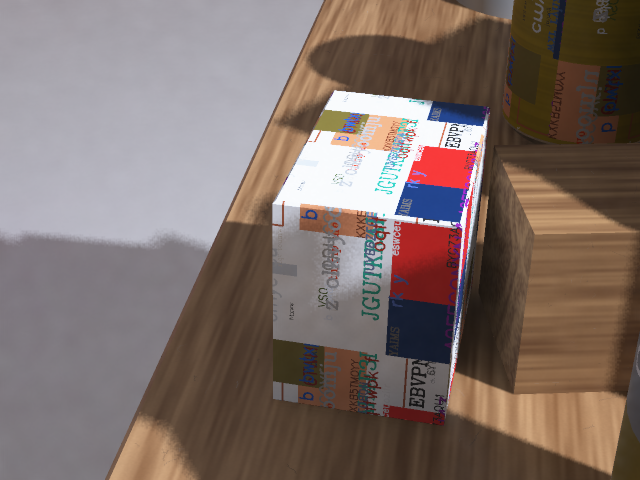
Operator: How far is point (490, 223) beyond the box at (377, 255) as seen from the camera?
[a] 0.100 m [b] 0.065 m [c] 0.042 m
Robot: [b] 0.065 m
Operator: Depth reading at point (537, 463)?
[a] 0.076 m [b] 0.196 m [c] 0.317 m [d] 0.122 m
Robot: [c] 0.317 m
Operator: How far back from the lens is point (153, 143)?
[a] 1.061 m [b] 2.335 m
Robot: [b] 2.335 m
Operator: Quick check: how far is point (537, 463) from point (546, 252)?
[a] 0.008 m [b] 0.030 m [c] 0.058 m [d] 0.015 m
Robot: [c] 0.058 m
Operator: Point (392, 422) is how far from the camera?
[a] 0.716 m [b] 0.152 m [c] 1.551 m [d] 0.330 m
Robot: [d] 0.330 m
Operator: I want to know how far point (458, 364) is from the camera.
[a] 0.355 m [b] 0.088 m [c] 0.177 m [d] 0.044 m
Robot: [a] 0.355 m
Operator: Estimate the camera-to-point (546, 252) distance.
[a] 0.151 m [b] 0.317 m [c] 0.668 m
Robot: [b] 0.317 m
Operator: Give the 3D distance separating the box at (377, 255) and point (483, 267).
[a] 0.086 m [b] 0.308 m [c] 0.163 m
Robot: [a] 0.086 m
